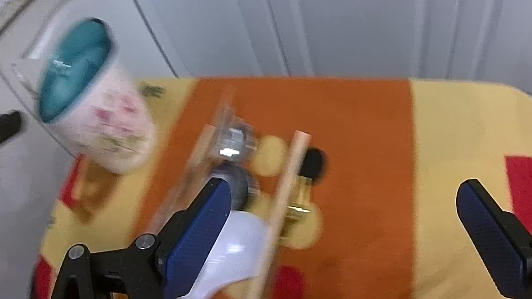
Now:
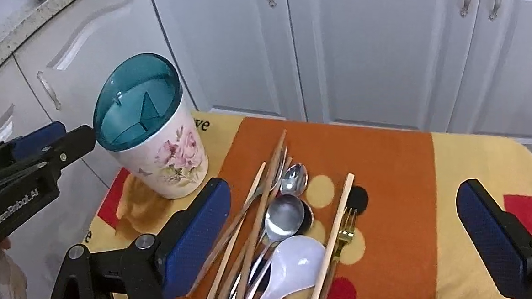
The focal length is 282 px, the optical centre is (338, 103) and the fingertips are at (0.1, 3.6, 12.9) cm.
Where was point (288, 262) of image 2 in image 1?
[224, 245]
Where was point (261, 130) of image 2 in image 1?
[213, 91]
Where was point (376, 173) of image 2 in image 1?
[341, 132]
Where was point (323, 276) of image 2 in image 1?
[267, 264]
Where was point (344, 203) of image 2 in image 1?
[295, 170]
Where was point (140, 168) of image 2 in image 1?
[75, 140]
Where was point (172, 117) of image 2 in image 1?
[102, 81]
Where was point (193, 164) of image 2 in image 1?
[135, 133]
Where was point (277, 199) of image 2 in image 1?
[215, 167]
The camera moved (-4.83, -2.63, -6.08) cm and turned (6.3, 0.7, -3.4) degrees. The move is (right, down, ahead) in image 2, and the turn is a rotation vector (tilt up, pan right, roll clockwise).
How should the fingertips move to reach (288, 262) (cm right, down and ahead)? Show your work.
Same point in image 1: (224, 245)
Lens distortion: too large to triangulate
Depth by eye ≈ 23.2 cm
Right of the camera ≈ -4.7 cm
Down from the camera ≈ 14.9 cm
Offset = (right, down, depth) − fingertips = (-4.7, 14.9, 23.2) − (0.1, 3.6, 12.9) = (-4.8, 11.3, 10.3) cm
Would the fingertips close on that exact spot? no
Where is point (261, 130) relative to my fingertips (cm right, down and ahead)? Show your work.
Same point in image 1: (213, 91)
Lens distortion: too large to triangulate
Depth by eye ≈ 37.4 cm
Right of the camera ≈ -10.5 cm
Down from the camera ≈ 3.7 cm
Offset = (right, down, depth) − fingertips = (-10.5, 3.7, 37.4) − (0.1, 3.6, 12.9) = (-10.6, 0.1, 24.5) cm
Would the fingertips close on that exact spot? no
